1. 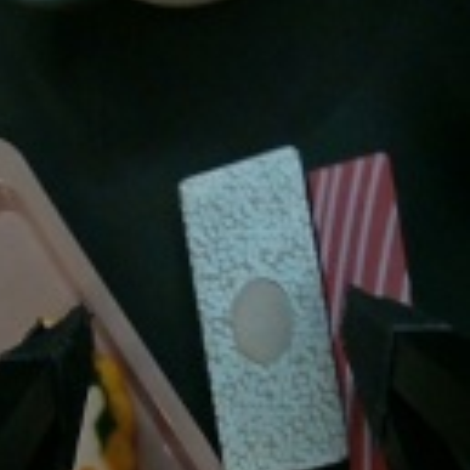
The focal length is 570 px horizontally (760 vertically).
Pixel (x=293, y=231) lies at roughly 16.0 cm from the camera.
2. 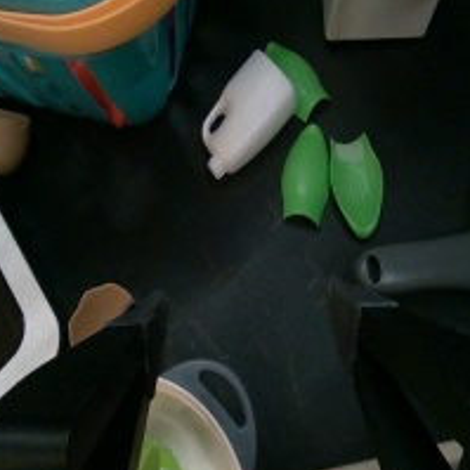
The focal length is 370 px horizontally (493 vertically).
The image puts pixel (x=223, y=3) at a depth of 31.1 cm.
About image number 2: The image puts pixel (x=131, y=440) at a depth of 10.8 cm.
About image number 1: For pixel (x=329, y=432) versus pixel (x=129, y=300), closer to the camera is pixel (x=329, y=432).
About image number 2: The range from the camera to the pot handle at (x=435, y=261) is 20.7 cm.
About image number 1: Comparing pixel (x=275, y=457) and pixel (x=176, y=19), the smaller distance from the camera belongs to pixel (x=275, y=457).
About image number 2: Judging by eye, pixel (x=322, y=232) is 24.6 cm from the camera.
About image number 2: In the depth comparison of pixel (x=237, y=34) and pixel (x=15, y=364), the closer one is pixel (x=15, y=364).
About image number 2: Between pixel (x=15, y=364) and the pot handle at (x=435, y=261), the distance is 23.9 cm.
